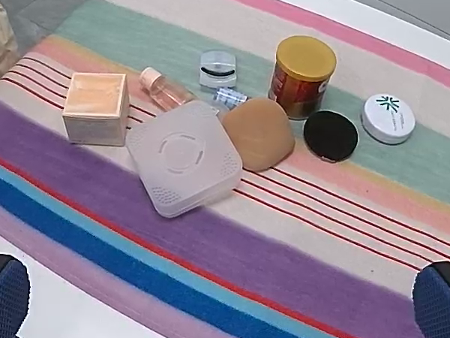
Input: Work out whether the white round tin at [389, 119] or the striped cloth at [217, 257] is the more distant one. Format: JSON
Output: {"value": "white round tin"}
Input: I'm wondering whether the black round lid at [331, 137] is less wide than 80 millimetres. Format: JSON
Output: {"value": true}
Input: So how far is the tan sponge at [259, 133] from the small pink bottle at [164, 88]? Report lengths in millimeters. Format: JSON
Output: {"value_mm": 107}
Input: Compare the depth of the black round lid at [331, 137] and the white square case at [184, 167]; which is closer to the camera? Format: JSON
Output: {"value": "white square case"}
